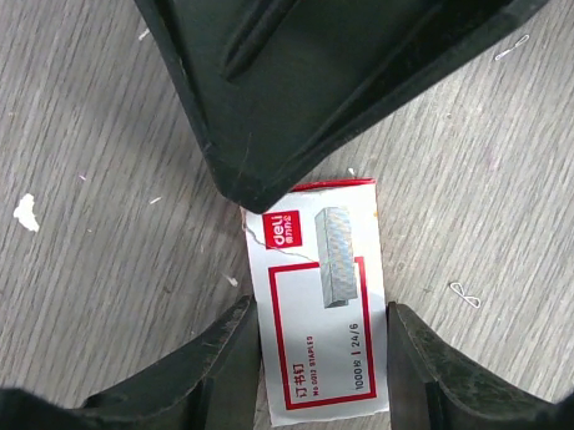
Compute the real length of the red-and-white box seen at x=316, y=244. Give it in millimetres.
69 mm

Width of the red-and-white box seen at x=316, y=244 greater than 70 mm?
no

